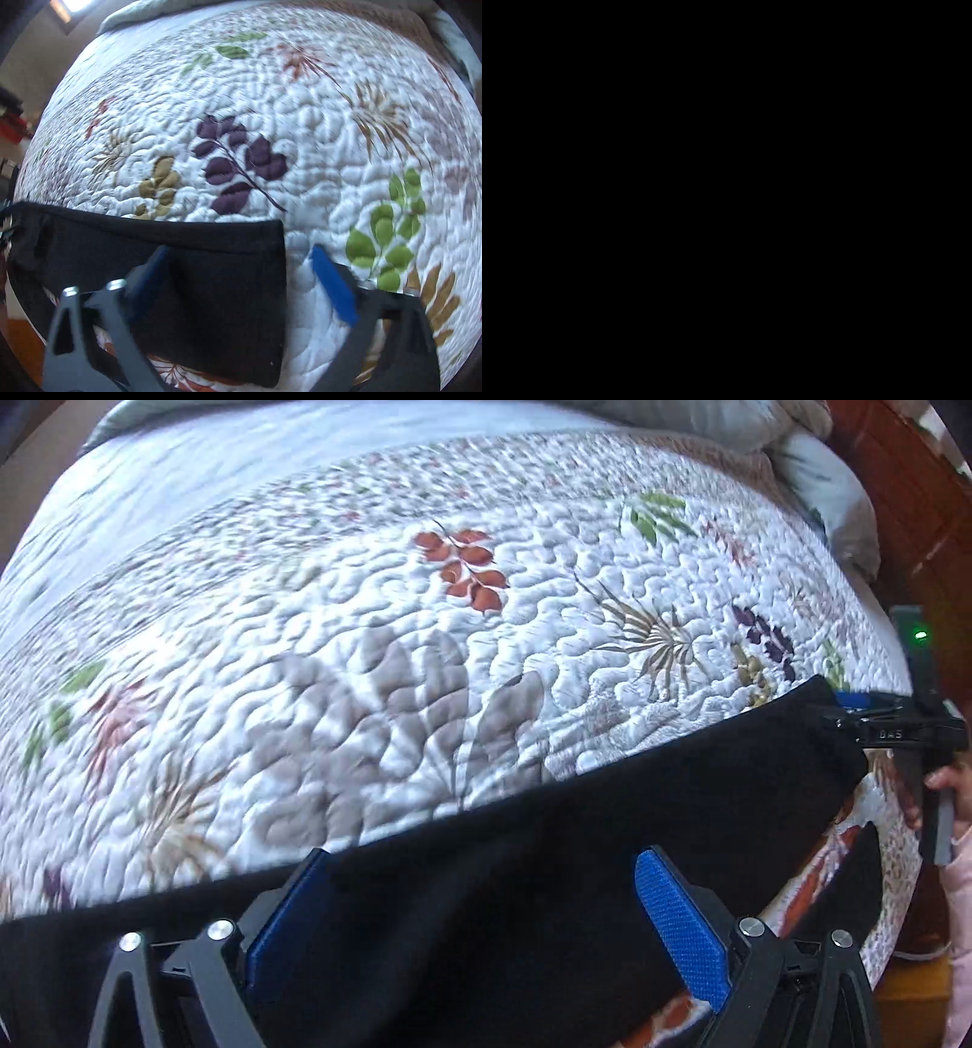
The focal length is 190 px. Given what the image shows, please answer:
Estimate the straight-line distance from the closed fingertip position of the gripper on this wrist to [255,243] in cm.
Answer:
2.2

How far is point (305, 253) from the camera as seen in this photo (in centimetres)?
10.5

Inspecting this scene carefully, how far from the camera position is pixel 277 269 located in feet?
0.338

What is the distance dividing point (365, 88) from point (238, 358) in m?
0.247

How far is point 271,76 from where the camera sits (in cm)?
15.2

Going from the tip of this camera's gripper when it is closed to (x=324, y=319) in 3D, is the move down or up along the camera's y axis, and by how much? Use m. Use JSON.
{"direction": "down", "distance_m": 0.038}

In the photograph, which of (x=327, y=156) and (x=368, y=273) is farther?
(x=327, y=156)

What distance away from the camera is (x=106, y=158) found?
6.97 inches

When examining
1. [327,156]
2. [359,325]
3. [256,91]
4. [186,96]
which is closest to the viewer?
[359,325]

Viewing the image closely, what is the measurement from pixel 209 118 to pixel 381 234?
16.3 centimetres

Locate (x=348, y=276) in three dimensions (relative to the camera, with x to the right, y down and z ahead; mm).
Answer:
(50, 37, 72)

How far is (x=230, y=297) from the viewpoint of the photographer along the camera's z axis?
0.102m

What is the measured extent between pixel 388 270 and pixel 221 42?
1.059ft

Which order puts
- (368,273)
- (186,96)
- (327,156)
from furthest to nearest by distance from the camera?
(186,96)
(327,156)
(368,273)

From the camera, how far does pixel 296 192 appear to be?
117 mm

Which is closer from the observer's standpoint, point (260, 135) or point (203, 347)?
point (203, 347)

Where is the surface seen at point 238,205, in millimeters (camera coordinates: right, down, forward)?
(-2, 5, 123)

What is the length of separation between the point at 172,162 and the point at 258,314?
5.16 inches

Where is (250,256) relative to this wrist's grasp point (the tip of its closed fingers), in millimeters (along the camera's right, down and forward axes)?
(4, -1, -21)

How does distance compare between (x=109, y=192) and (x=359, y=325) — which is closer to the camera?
(x=359, y=325)

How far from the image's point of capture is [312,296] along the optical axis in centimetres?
9.5

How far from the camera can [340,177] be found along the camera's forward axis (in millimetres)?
112

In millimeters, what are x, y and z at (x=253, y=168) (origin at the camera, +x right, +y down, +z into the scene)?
(8, -21, 128)

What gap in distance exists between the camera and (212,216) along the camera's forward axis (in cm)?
12.5

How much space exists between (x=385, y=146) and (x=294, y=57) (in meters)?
0.135

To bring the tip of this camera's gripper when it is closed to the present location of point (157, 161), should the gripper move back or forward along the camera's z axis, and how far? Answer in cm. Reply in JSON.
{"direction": "forward", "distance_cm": 2.2}

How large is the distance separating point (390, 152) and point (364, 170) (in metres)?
0.034
